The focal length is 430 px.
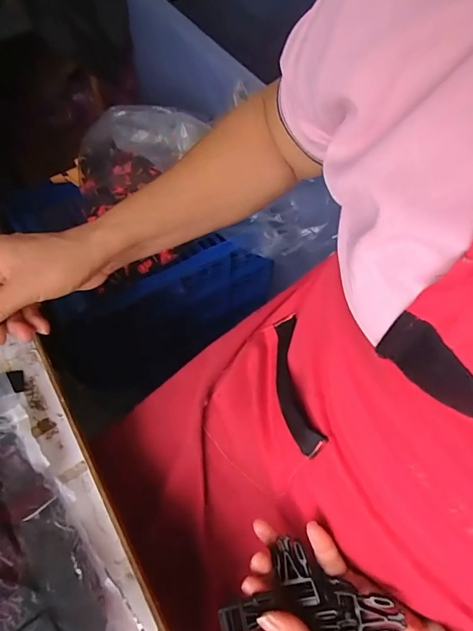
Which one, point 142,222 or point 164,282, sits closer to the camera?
point 142,222

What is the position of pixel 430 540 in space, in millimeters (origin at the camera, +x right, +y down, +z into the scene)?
(120, 141, 281)

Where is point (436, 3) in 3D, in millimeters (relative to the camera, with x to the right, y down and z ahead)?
(79, -124, 184)

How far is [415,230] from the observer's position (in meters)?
0.207

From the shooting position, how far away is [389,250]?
22.2 centimetres

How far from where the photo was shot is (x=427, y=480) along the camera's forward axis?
0.903 ft

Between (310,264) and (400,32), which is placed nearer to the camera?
(400,32)

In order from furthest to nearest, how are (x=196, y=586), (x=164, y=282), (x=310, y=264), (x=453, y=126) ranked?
(x=164, y=282) → (x=310, y=264) → (x=196, y=586) → (x=453, y=126)

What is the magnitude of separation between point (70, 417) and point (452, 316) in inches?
12.44

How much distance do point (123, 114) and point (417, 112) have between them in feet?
1.824

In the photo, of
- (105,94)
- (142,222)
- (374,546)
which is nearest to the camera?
(374,546)

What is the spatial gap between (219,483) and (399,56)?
0.371m

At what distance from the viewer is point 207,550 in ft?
1.367

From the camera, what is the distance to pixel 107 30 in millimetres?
850

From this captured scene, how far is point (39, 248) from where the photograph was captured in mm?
327

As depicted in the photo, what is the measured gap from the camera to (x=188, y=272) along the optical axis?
732 mm

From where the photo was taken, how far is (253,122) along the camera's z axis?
0.384 meters

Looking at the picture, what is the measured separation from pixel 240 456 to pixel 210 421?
0.142 ft

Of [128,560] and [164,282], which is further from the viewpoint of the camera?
[164,282]

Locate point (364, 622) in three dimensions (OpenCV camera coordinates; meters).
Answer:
(0.088, 0.217, 0.312)

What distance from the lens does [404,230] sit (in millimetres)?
211

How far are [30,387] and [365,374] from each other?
297 mm

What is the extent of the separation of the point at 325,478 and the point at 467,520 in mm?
93
